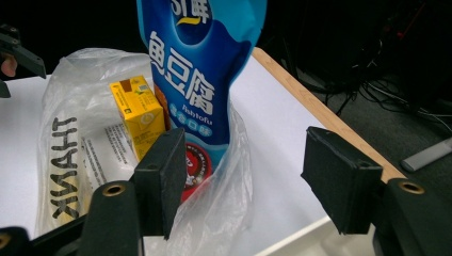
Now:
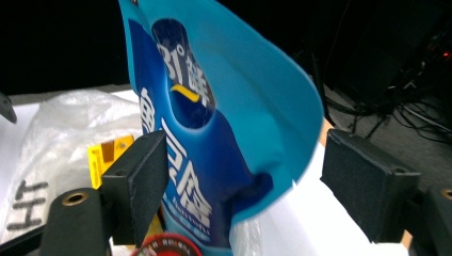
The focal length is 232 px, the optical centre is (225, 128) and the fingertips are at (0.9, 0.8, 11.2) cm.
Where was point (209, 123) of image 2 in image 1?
[209, 32]
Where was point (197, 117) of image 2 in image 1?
[199, 33]
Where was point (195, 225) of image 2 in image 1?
[201, 121]
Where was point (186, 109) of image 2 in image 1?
[189, 31]
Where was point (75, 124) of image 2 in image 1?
[89, 77]
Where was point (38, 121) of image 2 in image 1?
[57, 76]
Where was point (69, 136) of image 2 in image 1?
[85, 87]
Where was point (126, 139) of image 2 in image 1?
[138, 77]
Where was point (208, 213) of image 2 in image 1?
[211, 96]
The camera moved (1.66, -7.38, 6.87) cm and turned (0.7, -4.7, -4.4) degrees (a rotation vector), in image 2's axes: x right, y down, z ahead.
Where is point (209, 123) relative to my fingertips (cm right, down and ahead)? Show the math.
Same point in image 1: (209, 32)
Lens distortion: small
With the camera's turn undone = (209, 32) rotated by (-0.7, 4.7, 4.4) degrees = (235, 35)
Shift in y = 35 − 123 = -88 px
Pixels from centre = 35 − 128 = -93 px
Depth = (focal length × move down − pixels from centre × move ahead) ÷ shift = (232 × (-7.38) − (-93) × 6.87) ÷ (-88) = (-1712.16 − (-638.91)) ÷ (-88) = -1073.25 ÷ (-88) = 12.2 cm
Right of the camera = (x − centre x) × depth ÷ focal length = (209 − 225) × 12.2 ÷ 232 = -0.8 cm
Down from the camera = (y − centre y) × depth ÷ focal length = (123 − 128) × 12.2 ÷ 232 = -0.3 cm
From the fingertips = (right, down, depth) − fingertips = (-0.8, -0.3, 12.2) − (0.9, 0.8, 11.2) = (-1.7, -1.1, 1.0) cm
Between the fingers? maybe
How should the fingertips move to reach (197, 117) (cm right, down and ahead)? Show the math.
Same point in image 1: (199, 33)
Lens distortion: small
With the camera's turn undone = (199, 33) rotated by (-0.7, 4.7, 4.4) degrees = (225, 36)
Shift in y = 36 − 117 = -81 px
Pixels from centre = 36 − 128 = -92 px
Depth = (focal length × move down − pixels from centre × move ahead) ÷ shift = (232 × (-7.38) − (-92) × 6.87) ÷ (-81) = (-1712.16 − (-632.04)) ÷ (-81) = -1080.12 ÷ (-81) = 13.3 cm
Right of the camera = (x − centre x) × depth ÷ focal length = (197 − 225) × 13.3 ÷ 232 = -1.6 cm
Down from the camera = (y − centre y) × depth ÷ focal length = (117 − 128) × 13.3 ÷ 232 = -0.6 cm
From the fingertips = (right, down, depth) − fingertips = (-1.6, -0.6, 13.3) − (0.9, 0.8, 11.2) = (-2.5, -1.4, 2.1) cm
Between the fingers? no
